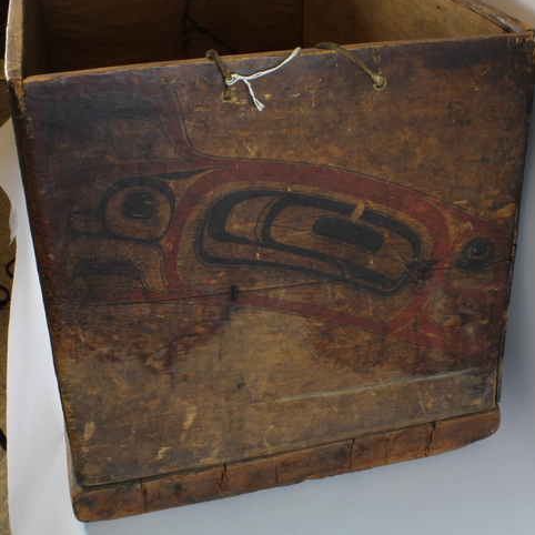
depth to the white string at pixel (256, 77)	99.9 centimeters
